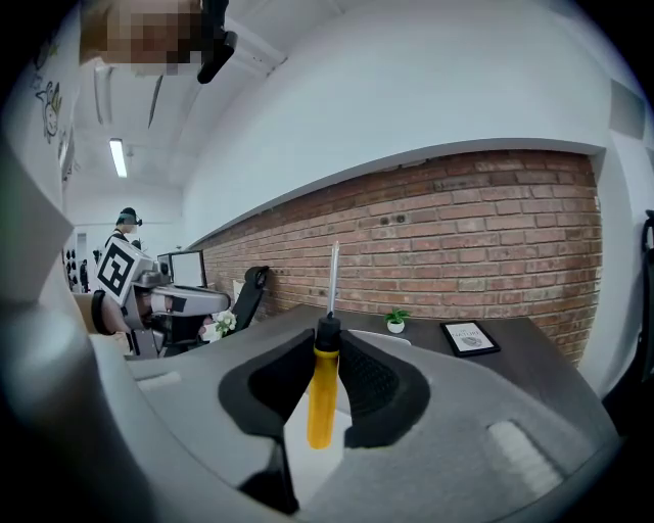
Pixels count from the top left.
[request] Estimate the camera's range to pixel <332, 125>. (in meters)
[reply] 0.586 m
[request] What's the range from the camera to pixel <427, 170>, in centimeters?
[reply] 51.8 cm
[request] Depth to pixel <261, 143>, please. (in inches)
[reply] 35.2 in
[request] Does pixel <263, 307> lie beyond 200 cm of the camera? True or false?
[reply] False
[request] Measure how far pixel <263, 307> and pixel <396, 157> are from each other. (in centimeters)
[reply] 138.7 cm
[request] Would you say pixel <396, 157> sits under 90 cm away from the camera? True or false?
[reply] True
